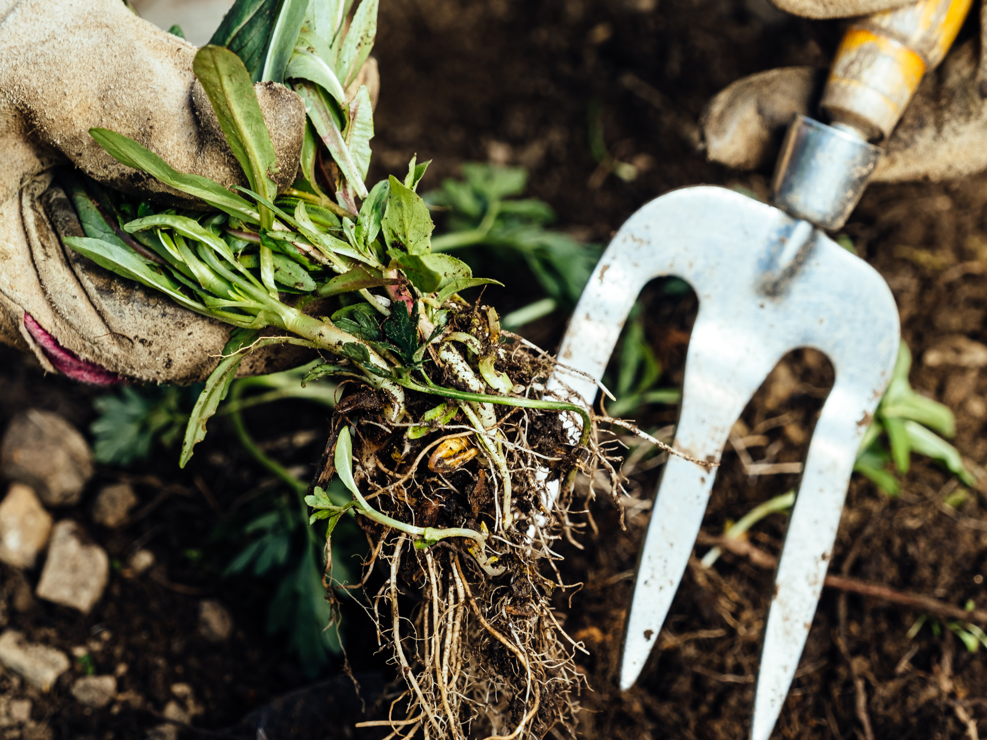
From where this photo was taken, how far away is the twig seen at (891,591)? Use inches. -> 12.0 inches.
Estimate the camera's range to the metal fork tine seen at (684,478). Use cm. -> 26.2 centimeters.
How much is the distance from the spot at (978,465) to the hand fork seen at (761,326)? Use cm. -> 11.9 centimeters.
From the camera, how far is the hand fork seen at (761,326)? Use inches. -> 10.8 inches.
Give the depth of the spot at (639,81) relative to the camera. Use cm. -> 43.7 centimeters.
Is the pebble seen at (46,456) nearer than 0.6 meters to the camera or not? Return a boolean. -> True
